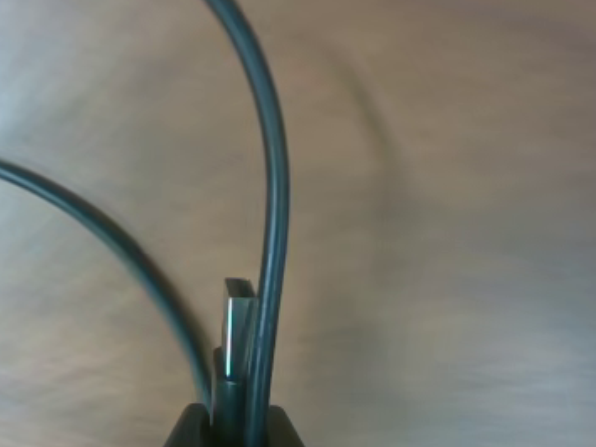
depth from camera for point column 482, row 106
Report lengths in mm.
114 millimetres.
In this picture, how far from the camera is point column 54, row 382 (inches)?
4.4 inches.
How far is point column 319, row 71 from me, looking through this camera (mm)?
111 millimetres.
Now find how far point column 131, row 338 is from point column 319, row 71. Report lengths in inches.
2.7 inches.
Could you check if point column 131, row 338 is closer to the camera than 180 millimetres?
Yes.
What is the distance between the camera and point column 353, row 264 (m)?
0.114 metres.
